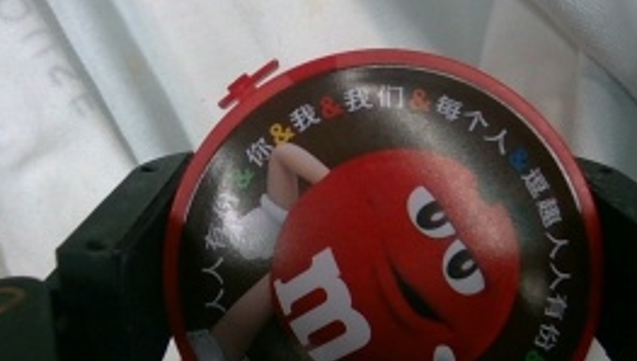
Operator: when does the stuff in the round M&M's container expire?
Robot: Can't tell, no expiry date is visible in the photo.
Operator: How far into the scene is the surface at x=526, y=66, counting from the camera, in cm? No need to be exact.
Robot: 15 centimeters from the camera.
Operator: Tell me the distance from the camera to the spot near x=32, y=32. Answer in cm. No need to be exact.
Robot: The camera is 15 centimeters from the spot near x=32, y=32.
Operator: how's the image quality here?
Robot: Low-res, slightly soft, some glare
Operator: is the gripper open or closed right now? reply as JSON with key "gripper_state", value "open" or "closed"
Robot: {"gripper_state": "open"}
